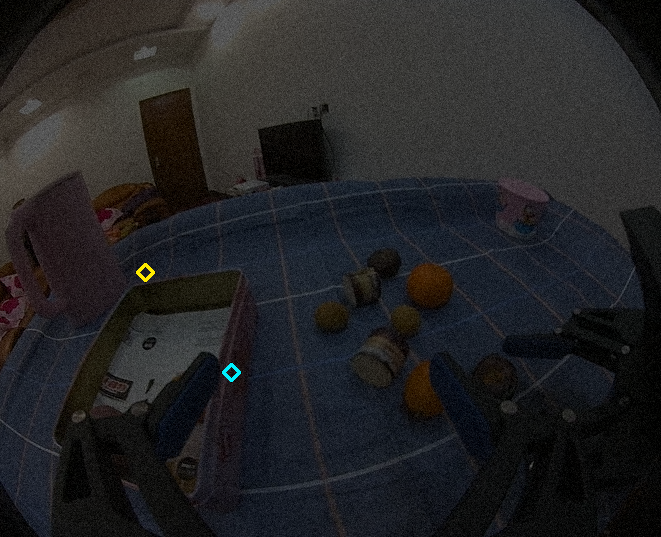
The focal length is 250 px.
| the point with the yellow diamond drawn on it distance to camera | 34.2 centimetres. |
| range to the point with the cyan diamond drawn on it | 15.3 centimetres. |
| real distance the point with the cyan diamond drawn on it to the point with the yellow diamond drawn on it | 31.0 centimetres. |
